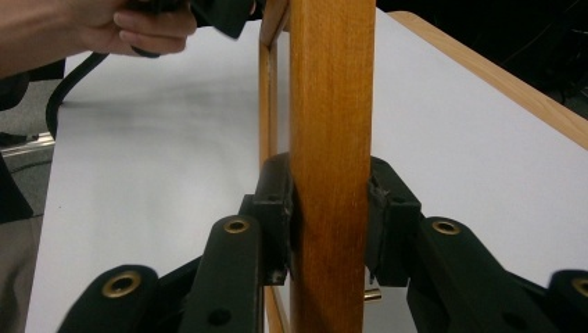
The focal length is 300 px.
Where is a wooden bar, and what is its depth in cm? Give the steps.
Location: (332, 24)
Edge pixels: (291, 166), (368, 166)
Size in the image = 368 - 291 = 77 px
True size: about 2.1 cm
Distance from the camera = focal length * true size / size in the image = 300 * 2.1 / 77 = 8.2 cm
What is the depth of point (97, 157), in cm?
28.3
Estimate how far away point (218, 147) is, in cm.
29.8
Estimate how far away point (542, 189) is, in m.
0.273
